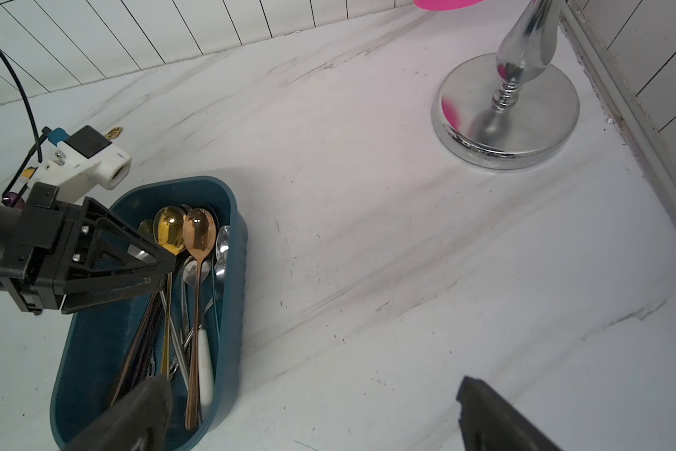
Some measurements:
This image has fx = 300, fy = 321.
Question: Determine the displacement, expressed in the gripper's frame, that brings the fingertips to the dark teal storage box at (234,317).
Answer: 8.0 cm left, 12.9 cm down, 17.1 cm forward

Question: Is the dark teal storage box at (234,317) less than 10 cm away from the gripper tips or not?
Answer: No

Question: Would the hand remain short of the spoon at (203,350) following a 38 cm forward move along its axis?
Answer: No

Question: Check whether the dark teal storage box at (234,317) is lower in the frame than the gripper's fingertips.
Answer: No

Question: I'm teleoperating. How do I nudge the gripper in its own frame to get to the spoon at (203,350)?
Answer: 11.3 cm left, 16.3 cm down, 16.2 cm forward

